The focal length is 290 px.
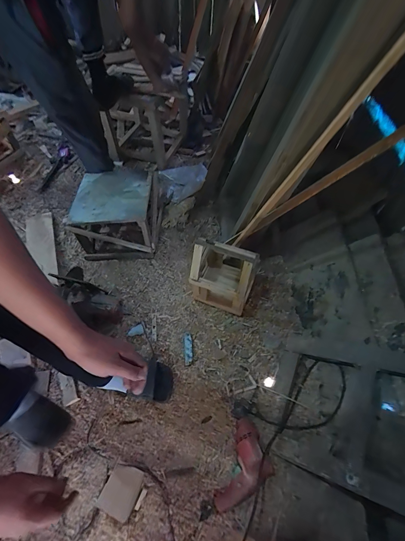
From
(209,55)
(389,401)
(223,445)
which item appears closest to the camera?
(389,401)

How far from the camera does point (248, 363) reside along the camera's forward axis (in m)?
0.986

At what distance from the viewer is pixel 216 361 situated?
3.231 ft

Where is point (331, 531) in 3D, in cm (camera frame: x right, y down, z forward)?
(32.0, 64.7, 70.7)

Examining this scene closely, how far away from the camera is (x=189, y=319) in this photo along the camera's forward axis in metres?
1.098

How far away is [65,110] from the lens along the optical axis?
3.090 ft

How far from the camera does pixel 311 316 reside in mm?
1040

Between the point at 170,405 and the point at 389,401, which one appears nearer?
the point at 389,401

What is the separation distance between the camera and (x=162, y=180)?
5.050ft

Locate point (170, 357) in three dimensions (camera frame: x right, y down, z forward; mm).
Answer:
(-113, 305, 997)

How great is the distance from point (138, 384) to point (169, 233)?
2.947ft

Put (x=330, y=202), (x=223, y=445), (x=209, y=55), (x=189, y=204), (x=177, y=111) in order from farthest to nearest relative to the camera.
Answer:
(x=209, y=55) > (x=177, y=111) > (x=189, y=204) > (x=330, y=202) > (x=223, y=445)

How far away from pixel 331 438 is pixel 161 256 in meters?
0.887

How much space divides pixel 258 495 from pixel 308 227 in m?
1.066

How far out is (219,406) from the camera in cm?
90.3

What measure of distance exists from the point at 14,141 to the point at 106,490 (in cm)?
188.5

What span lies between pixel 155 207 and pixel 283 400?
3.111 feet

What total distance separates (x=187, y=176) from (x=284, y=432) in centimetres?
123.2

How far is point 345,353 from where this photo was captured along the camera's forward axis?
880 mm

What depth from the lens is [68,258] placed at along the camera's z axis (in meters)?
1.286

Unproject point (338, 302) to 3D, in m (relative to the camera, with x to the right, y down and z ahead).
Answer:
(0.479, 0.114, 1.002)

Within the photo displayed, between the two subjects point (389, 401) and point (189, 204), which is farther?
point (189, 204)

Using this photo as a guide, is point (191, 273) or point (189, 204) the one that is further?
point (189, 204)
